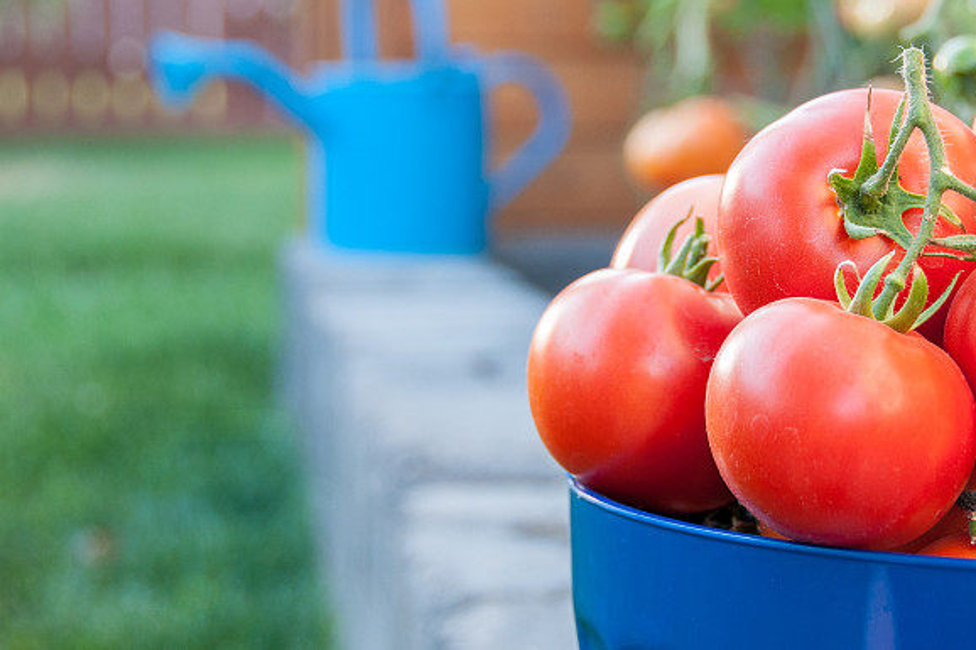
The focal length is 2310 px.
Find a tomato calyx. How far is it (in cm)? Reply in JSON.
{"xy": [895, 201], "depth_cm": 63.9}
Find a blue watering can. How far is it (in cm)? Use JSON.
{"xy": [390, 110], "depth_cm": 178.8}
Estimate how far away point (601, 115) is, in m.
2.082
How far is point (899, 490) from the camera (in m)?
0.624
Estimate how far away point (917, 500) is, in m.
0.626
